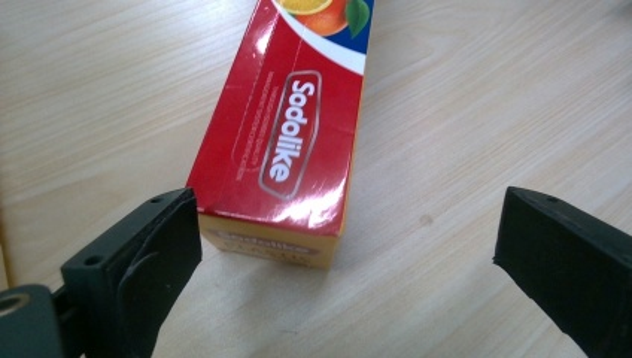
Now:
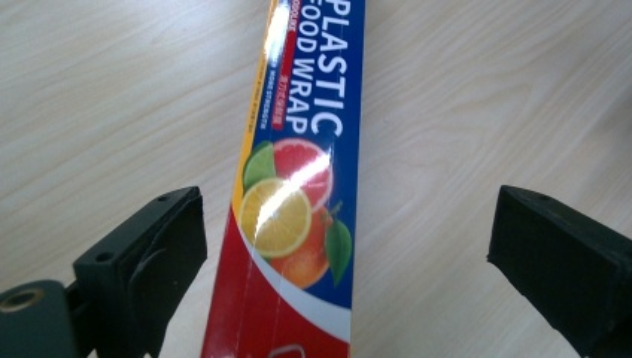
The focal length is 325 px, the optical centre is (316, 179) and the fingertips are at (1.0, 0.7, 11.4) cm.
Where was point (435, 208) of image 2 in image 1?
[453, 63]
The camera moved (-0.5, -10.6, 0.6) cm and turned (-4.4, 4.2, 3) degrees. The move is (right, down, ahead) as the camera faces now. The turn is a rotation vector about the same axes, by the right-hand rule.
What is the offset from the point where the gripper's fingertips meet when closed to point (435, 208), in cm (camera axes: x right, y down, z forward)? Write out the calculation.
Same point in image 1: (453, 63)
Lens distortion: small
With the camera's turn undone = (453, 63) rotated by (4.4, -4.2, -3) degrees = (423, 31)
Disparity in y = 31 − 208 = -177 px
Pixels from centre = 31 − 179 = -148 px
Depth = (focal length × move down − pixels from centre × move ahead) ÷ disparity = (325 × (-10.6) − (-148) × 0.6) ÷ (-177) = (-3445 − (-88.8)) ÷ (-177) = -3356.2 ÷ (-177) = 19.0 cm
Right of the camera = (x − centre x) × depth ÷ focal length = (435 − 316) × 19.0 ÷ 325 = 7.0 cm
Down from the camera = (y − centre y) × depth ÷ focal length = (208 − 179) × 19.0 ÷ 325 = 1.7 cm
From the fingertips = (right, down, depth) − fingertips = (7.0, 1.7, 19.0) − (1.0, 0.7, 11.4) = (6.0, 1.0, 7.6) cm
Would the fingertips close on that exact spot? no
